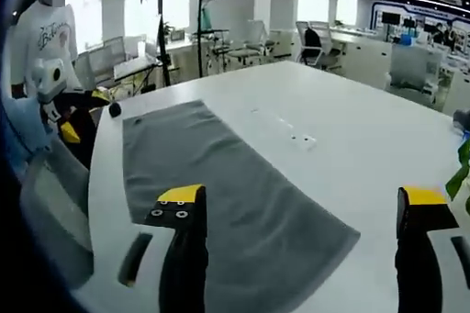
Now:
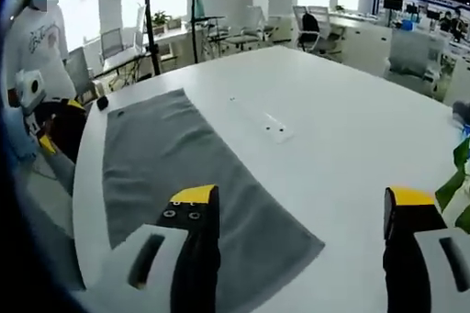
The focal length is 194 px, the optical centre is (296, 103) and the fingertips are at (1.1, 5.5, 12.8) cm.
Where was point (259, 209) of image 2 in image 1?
[298, 208]
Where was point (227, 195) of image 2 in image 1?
[265, 198]
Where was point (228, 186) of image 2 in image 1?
[263, 189]
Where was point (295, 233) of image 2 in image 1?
[333, 227]
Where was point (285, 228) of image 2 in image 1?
[323, 223]
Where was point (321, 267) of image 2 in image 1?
[359, 254]
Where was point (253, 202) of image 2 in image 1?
[291, 202]
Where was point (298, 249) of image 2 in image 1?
[338, 241]
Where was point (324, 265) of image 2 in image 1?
[361, 252]
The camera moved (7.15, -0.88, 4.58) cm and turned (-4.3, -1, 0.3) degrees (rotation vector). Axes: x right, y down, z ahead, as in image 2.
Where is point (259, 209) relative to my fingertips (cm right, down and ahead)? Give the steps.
Match in image 1: (298, 208)
Lens distortion: too large to triangulate
Depth by eye ≈ 28.6 cm
Right of the camera ≈ -6.2 cm
Down from the camera ≈ 17.9 cm
Offset = (right, down, depth) − fingertips = (-6.2, 17.9, 28.6) − (1.1, 5.5, 12.8) = (-7.3, 12.4, 15.8) cm
Would closing now pinch that exact spot? no
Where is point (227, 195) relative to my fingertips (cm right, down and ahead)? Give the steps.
Match in image 1: (265, 198)
Lens distortion: too large to triangulate
Depth by eye ≈ 30.3 cm
Right of the camera ≈ -12.3 cm
Down from the camera ≈ 16.6 cm
Offset = (right, down, depth) − fingertips = (-12.3, 16.6, 30.3) − (1.1, 5.5, 12.8) = (-13.4, 11.1, 17.5) cm
Would closing now pinch that exact spot? no
